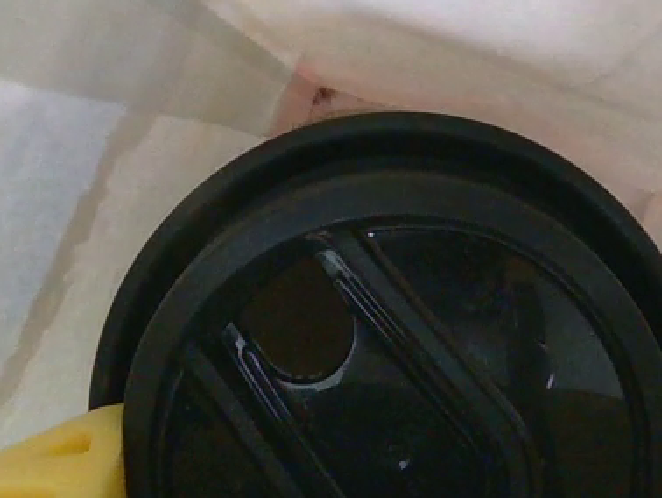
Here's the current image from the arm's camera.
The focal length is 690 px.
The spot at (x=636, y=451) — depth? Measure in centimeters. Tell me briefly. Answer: Maybe 8.2 centimetres.
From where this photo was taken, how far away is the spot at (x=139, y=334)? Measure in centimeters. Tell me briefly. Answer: Roughly 9.5 centimetres.
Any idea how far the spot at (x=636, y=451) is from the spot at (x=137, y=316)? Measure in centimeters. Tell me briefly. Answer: About 6.5 centimetres.
